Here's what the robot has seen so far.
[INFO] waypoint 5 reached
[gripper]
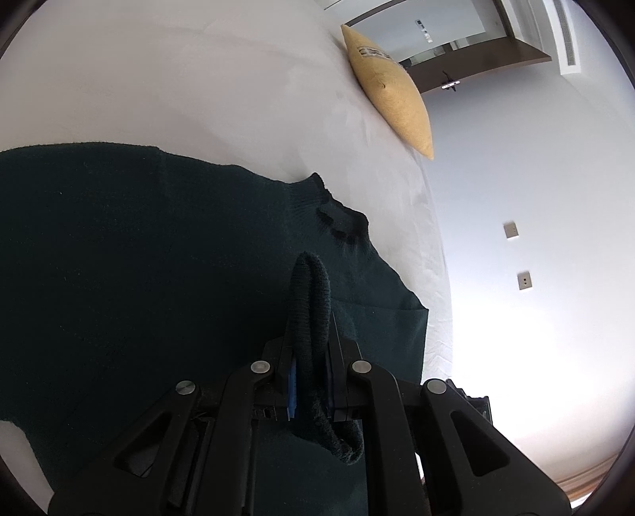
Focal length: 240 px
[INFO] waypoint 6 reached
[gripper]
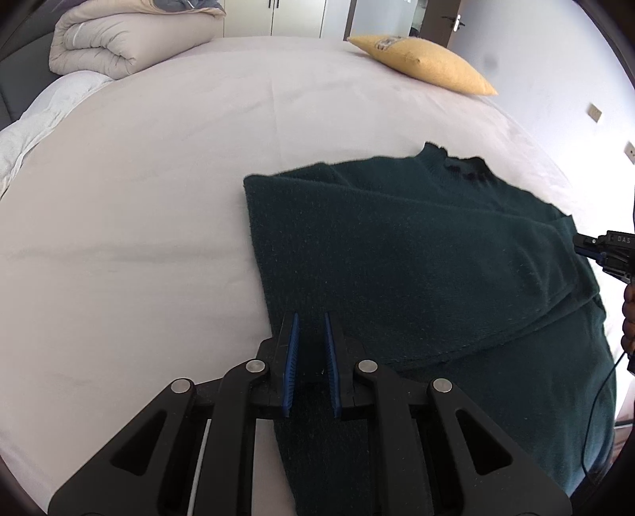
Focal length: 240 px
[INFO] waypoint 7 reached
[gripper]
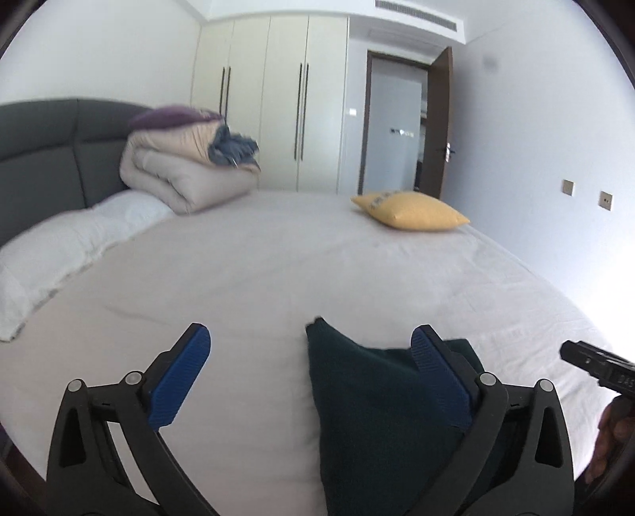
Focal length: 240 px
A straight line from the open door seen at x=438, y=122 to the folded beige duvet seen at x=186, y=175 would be 2.523 meters long.
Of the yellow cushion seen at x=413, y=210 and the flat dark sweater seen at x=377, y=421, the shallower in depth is the flat dark sweater.
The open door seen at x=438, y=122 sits 2.110 meters from the camera.
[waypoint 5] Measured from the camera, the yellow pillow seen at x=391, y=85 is 0.479 meters away.
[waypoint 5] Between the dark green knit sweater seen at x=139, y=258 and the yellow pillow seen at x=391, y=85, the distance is 0.639 meters.
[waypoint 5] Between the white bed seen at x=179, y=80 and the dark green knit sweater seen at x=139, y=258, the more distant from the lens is the white bed.
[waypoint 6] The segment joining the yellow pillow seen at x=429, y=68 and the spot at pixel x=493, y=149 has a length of 0.357 meters.
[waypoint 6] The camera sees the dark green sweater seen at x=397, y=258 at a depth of 0.150 meters.
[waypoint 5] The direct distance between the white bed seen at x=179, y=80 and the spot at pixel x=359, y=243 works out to 0.265 meters.
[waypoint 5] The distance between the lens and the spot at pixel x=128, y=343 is 0.097 meters.
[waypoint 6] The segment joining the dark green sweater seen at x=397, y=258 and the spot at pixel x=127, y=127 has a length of 0.360 meters.
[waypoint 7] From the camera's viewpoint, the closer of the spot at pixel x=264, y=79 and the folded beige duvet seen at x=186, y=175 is the folded beige duvet seen at x=186, y=175.
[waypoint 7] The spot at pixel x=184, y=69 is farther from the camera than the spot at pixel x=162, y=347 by 1.441 meters.
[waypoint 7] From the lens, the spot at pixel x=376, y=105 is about 3.179 meters away.
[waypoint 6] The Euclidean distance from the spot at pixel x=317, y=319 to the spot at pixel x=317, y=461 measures 0.075 meters.
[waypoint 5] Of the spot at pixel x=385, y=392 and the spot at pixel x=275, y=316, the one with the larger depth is the spot at pixel x=275, y=316.
